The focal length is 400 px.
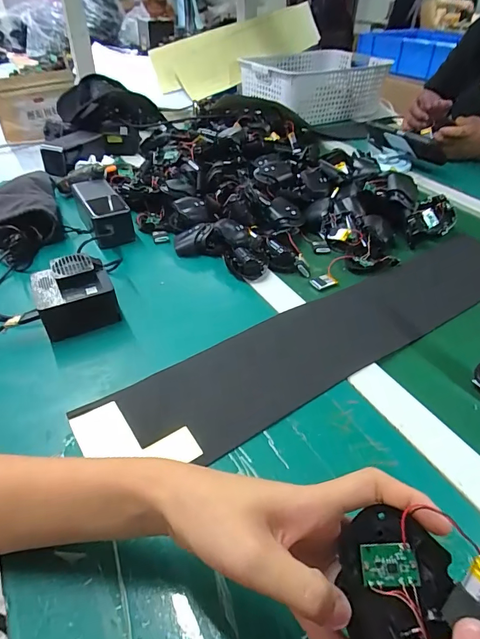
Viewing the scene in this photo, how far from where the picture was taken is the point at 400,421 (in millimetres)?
346

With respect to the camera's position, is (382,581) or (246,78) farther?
(246,78)

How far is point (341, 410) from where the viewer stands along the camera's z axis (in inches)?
13.80

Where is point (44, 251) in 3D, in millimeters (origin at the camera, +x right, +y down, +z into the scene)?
(-278, -96, 565)

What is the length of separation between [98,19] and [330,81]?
1.486 meters

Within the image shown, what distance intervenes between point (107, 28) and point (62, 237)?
1774 mm

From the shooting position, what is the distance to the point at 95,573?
26.0 cm

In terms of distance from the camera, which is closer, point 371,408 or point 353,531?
point 353,531

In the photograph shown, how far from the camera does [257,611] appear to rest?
0.243m

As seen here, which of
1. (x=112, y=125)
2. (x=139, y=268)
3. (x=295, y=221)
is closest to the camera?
(x=139, y=268)

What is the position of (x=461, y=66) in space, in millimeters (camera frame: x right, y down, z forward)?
(515, -588, 921)

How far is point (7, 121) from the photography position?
0.815 metres

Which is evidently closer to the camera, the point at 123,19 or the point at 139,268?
the point at 139,268

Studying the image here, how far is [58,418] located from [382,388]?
0.294 m

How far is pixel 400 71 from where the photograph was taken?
4.787 ft

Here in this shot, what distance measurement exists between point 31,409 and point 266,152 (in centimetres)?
56.6

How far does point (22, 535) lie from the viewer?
23.8 cm

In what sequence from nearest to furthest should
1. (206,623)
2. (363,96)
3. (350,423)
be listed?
(206,623)
(350,423)
(363,96)

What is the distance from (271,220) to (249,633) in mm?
496

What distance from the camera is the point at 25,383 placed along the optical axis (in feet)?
1.257

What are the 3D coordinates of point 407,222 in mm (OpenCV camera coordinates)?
(238, -138, 563)

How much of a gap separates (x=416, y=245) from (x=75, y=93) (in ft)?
2.452

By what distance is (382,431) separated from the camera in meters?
0.340
